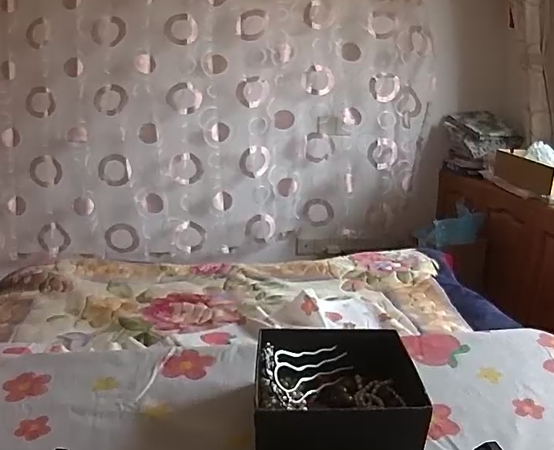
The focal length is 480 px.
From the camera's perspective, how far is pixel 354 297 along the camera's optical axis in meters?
1.30

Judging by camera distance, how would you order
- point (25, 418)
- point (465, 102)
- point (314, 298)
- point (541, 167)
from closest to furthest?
point (25, 418) → point (314, 298) → point (541, 167) → point (465, 102)

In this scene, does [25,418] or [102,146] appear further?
[102,146]

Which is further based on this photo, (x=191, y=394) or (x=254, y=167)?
(x=254, y=167)

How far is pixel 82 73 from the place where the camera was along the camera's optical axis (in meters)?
1.90

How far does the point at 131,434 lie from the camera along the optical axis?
0.35 m

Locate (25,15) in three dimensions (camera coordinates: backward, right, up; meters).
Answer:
(-1.772, -1.097, 0.998)

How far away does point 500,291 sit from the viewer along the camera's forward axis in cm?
186.9

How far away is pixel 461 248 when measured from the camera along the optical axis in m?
1.94

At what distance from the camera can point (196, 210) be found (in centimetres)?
216.8

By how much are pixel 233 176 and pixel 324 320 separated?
115.3 centimetres

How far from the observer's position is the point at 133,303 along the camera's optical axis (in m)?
1.22

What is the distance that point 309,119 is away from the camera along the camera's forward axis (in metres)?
2.17

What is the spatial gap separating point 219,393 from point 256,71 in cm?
186.1

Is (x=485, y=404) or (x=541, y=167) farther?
(x=541, y=167)

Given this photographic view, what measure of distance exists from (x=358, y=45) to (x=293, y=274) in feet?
4.13

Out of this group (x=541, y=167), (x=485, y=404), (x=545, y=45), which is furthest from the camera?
(x=545, y=45)

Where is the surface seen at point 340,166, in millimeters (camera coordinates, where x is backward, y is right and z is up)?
(-2240, 301, 281)

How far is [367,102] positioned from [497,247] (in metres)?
0.89

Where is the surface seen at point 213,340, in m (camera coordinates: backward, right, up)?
(-1.044, -0.144, -0.260)

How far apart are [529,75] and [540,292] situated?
1057 mm

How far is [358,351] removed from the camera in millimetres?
418

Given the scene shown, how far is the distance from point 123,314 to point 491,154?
5.767 feet
